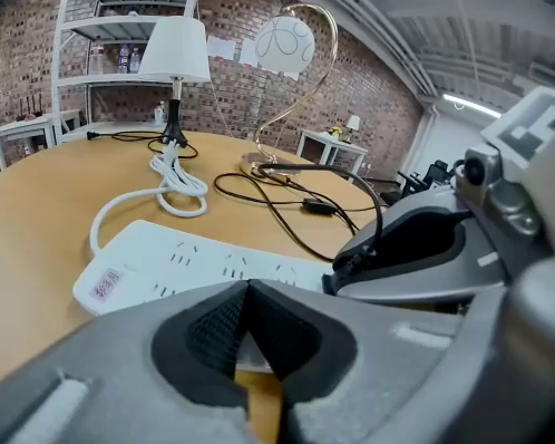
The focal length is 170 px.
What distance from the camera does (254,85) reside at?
152.6cm

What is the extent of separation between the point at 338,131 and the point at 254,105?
133.7 cm

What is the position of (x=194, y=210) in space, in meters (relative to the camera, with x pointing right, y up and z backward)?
(-0.111, 0.014, -0.208)

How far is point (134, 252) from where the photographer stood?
0.103 metres

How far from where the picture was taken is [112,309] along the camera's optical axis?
0.068 meters

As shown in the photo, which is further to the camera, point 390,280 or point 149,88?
point 149,88

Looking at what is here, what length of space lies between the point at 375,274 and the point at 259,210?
7.31 inches

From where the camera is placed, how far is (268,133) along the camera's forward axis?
6.531 feet

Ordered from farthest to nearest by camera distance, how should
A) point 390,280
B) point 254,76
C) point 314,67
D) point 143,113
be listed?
point 314,67 → point 254,76 → point 143,113 → point 390,280

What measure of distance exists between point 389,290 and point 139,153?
19.55 inches

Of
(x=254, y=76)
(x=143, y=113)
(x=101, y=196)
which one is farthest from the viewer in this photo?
(x=254, y=76)

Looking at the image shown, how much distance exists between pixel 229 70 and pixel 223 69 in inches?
2.46

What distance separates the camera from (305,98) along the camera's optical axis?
0.279 meters

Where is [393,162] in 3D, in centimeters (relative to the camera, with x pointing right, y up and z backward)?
(326.2, 153.4, -412.6)

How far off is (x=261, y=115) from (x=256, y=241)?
207.5 centimetres

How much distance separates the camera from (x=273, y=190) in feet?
1.066

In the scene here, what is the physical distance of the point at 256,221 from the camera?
0.230m

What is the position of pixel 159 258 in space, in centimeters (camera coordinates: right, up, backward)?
(-8.9, -3.1, -11.0)

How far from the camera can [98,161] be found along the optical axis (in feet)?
0.735

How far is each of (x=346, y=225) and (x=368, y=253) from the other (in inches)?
7.53

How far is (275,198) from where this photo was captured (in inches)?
11.86

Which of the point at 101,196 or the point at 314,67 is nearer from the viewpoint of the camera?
the point at 101,196

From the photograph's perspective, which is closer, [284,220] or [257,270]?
[257,270]
